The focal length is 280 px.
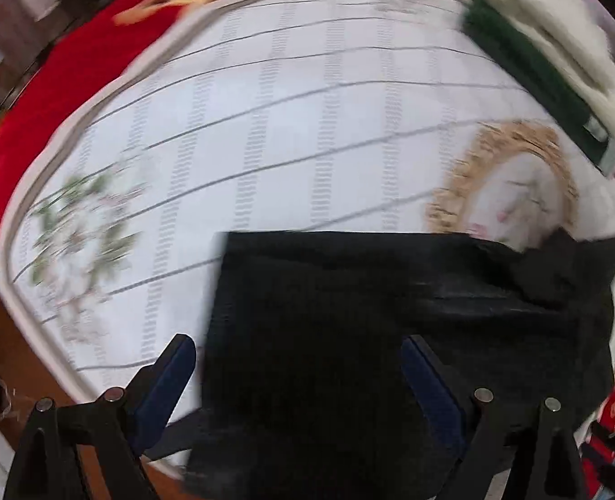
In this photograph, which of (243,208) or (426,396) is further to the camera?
(243,208)

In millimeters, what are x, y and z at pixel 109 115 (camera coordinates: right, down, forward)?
(-188, -132, 190)

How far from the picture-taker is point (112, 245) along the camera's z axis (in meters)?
0.18

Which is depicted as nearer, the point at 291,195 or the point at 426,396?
the point at 426,396

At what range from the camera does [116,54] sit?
196mm

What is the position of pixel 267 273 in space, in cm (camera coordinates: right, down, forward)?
(-2.8, 1.6, 18.7)

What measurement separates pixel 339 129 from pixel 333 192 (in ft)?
0.18

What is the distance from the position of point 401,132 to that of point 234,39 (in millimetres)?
190

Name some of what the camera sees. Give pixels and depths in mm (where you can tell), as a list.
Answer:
- white quilted mattress (271, 133): 202 mm
- black garment (383, 336): 173 mm
- red blanket (67, 78)

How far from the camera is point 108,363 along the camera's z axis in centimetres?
17.1

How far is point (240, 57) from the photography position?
0.687 ft

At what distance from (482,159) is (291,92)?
18.9cm

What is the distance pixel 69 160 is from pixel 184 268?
174mm

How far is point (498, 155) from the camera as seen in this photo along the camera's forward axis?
8.74 inches

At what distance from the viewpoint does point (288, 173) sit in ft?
0.66

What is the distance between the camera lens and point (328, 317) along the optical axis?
177mm

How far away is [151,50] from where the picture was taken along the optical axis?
20.8cm

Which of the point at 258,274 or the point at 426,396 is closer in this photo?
the point at 426,396
